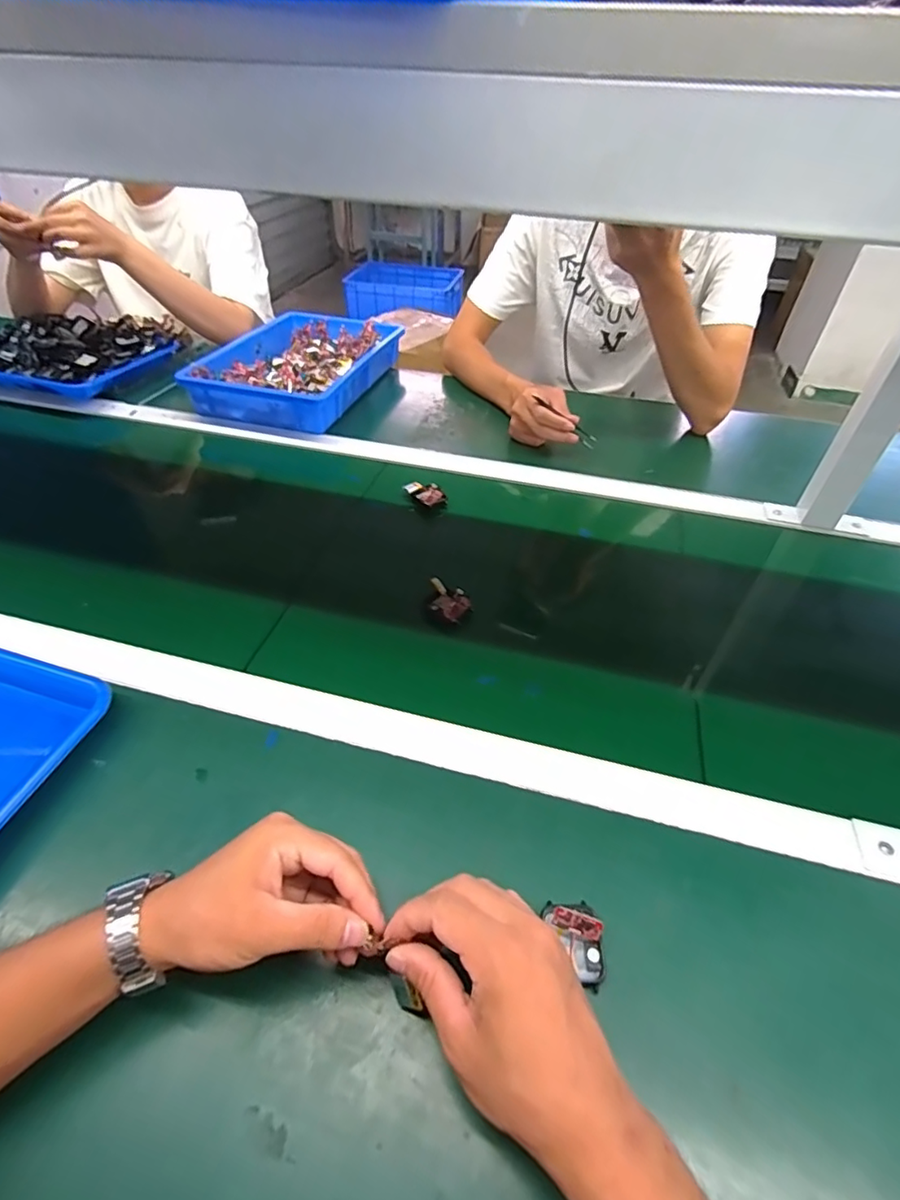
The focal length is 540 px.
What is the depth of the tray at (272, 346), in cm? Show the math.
Endpoints: (180, 369), (366, 393)
True size ≈ 31.1 cm
Size in pixels = √((366 − 180)² + (393 − 369)²) = 188 px
Depth = focal length × true size ÷ size in pixels = 540 × 31.1 ÷ 188 = 89.3 cm
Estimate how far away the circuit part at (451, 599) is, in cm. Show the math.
Endpoints: (439, 578), (440, 624)
True size ≈ 4.7 cm
Size in pixels = √((440 − 439)² + (624 − 578)²) = 46 px
Depth = focal length × true size ÷ size in pixels = 540 × 4.7 ÷ 46 = 55.2 cm
